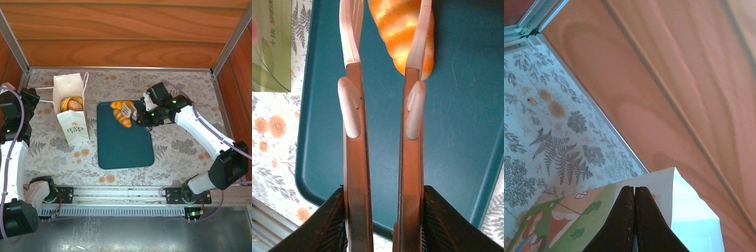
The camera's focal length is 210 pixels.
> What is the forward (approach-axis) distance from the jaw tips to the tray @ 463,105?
0.141 metres ahead.
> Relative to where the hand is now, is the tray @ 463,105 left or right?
Pretty sure it's right.
